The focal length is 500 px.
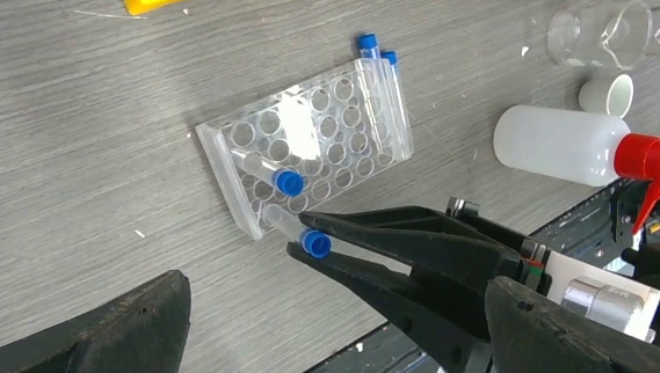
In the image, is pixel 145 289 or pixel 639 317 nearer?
pixel 145 289

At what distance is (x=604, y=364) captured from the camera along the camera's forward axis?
7.8cm

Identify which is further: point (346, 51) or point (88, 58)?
point (346, 51)

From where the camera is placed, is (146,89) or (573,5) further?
(573,5)

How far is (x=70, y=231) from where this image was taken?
296mm

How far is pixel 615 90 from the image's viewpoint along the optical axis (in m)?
0.49

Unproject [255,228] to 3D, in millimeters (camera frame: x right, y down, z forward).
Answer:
(-48, 28, 327)

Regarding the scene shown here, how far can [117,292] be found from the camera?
0.32m

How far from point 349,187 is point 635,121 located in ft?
1.39

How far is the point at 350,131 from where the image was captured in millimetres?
359

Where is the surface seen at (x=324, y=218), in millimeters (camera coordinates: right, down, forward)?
(-3, 18, 271)

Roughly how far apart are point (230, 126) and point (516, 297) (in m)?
0.24

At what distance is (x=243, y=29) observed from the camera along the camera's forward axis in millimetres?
325

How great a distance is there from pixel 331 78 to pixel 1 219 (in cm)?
21.9

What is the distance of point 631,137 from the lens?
1.222 ft

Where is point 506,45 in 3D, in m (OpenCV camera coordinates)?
(0.157, -0.125, 0.449)

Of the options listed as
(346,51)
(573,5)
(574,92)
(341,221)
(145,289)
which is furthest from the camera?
(574,92)

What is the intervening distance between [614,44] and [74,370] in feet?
1.60

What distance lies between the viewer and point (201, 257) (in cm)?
34.2

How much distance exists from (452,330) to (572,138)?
250mm

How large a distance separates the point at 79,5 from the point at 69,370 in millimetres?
249

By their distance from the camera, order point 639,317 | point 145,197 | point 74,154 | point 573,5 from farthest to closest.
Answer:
point 573,5 > point 145,197 > point 74,154 > point 639,317

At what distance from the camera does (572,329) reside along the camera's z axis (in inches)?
3.71
